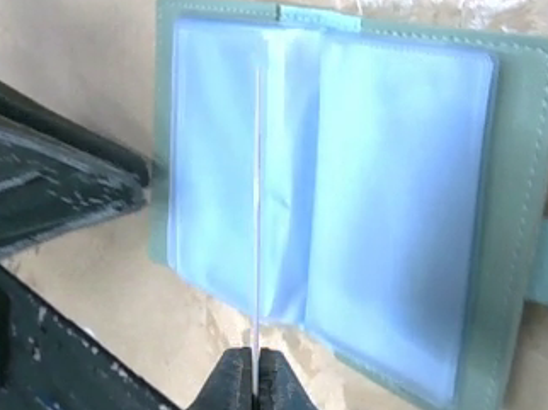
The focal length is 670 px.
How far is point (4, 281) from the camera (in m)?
0.40
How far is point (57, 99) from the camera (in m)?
0.32
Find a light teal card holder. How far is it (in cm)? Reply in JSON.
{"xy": [497, 82], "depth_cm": 14.6}
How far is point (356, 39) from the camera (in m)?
0.18
